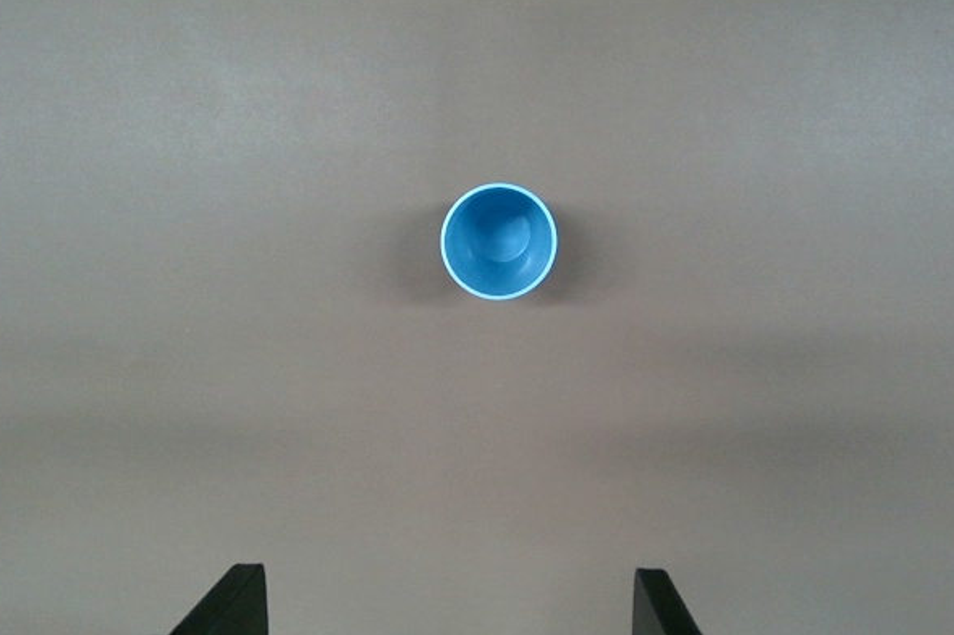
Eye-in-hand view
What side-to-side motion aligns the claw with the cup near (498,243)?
1.6cm right
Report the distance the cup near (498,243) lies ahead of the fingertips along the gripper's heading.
37.6cm
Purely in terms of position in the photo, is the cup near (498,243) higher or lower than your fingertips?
higher
